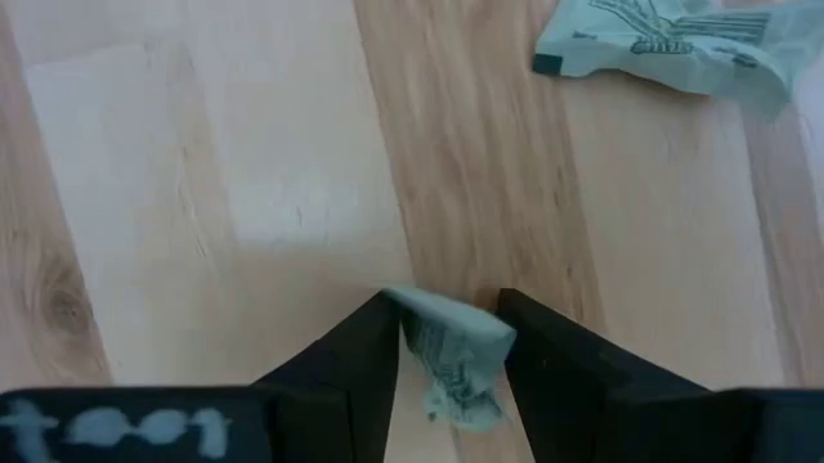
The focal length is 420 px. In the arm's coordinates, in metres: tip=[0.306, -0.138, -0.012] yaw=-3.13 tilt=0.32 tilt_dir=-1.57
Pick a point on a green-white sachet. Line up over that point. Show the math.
Green-white sachet: pixel (734, 53)
Spot straight below the gripper: (453, 309)
Gap right in the image ≈ 0.065 m
Gap up in the image ≈ 0.062 m
Image right, in the arm's axes = (cos(yaw), sin(yaw)) = (cos(-3.13), sin(-3.13)) = (-1.000, -0.012)
Image up, in the arm's axes = (-sin(yaw), cos(yaw)) = (0.012, -1.000)
Move = gap right * image right + gap up * image up = 0.065 * (-1.000, -0.012) + 0.062 * (0.012, -1.000) = (-0.064, -0.063) m
Target = tip + move = (0.306, -0.138) + (-0.064, -0.063) = (0.242, -0.201) m
Length of the move = sqrt((-0.064)^2 + (-0.063)^2) = 0.090 m
Already lined up (within 0.02 m)? 0.090 >= 0.02, so no
